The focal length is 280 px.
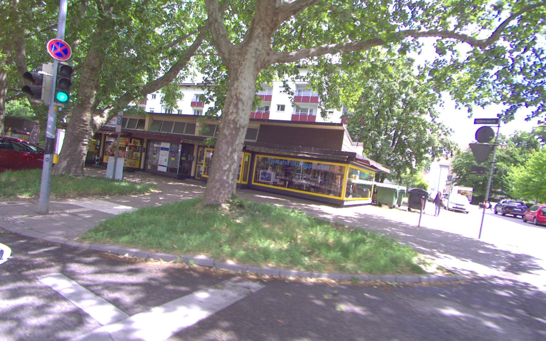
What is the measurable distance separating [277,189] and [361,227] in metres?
7.01

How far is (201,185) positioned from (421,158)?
17707 mm

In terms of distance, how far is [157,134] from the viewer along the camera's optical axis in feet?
58.2

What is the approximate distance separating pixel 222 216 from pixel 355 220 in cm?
588

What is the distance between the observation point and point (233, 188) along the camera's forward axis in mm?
7163

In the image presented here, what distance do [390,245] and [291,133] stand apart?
10098 mm

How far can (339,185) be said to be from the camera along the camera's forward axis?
531 inches

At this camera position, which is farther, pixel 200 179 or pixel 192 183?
pixel 200 179

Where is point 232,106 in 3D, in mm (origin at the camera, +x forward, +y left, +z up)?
(6914, 1025, 1699)

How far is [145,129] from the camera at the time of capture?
19.8 metres

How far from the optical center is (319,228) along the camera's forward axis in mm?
6617

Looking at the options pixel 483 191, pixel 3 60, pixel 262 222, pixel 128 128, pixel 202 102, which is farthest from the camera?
pixel 483 191

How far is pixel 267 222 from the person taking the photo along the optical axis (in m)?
6.50

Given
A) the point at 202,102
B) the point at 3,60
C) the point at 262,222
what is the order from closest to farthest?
1. the point at 262,222
2. the point at 202,102
3. the point at 3,60

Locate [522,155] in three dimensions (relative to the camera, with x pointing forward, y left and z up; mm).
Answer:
(54291, -47958, 4206)

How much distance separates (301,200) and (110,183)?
810 centimetres

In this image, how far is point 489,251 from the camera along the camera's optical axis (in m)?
8.37

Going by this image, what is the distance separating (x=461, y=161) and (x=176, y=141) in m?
62.8

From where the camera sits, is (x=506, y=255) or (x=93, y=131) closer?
(x=506, y=255)

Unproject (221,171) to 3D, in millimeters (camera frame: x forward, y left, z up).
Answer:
(6915, 1311, 150)

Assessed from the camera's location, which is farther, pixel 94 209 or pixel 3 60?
pixel 3 60

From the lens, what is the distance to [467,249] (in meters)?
8.16

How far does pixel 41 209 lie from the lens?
6106mm
